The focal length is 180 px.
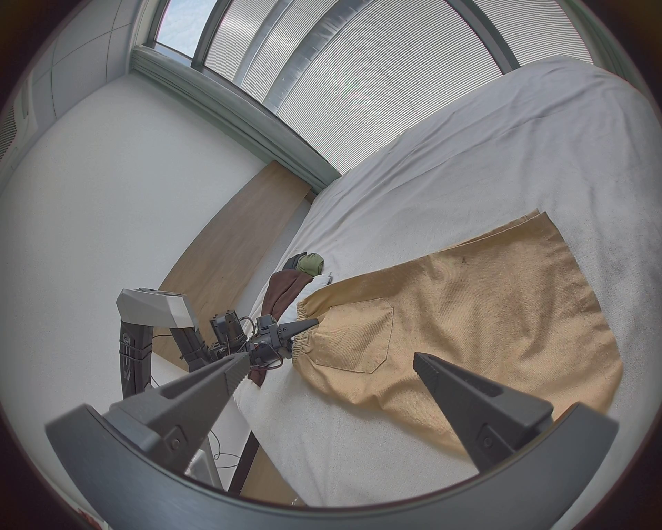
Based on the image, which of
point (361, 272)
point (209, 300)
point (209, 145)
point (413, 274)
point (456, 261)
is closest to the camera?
point (456, 261)

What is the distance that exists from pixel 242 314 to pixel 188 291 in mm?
313

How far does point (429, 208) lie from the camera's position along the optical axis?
1.142 feet

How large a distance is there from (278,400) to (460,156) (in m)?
0.75

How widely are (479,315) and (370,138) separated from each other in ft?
4.15

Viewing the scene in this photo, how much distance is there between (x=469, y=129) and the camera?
14.75 inches

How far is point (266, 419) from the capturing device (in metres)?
0.34

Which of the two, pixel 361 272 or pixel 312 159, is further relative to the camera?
pixel 312 159

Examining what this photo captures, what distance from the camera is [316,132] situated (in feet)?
3.66

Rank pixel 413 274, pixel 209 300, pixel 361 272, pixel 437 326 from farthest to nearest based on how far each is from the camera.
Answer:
pixel 209 300
pixel 361 272
pixel 413 274
pixel 437 326

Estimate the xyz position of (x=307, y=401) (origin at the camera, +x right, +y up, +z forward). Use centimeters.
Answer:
(-4.4, -26.1, 29.2)

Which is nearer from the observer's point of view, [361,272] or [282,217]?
[361,272]

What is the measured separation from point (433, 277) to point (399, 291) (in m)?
0.06

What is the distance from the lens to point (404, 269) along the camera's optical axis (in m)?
0.27

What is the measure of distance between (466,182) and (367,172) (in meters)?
0.63

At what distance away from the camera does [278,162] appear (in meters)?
1.29

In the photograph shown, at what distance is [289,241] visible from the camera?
1191 mm

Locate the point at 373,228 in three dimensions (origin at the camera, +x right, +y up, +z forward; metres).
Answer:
(0.117, 0.101, 0.481)

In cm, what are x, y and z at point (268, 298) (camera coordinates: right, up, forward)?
(-23.8, -12.6, 65.5)

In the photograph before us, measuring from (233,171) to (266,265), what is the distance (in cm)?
76.5

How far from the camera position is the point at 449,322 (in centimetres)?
18.9

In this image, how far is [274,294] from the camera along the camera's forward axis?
2.059ft

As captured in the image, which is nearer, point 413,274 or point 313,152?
point 413,274
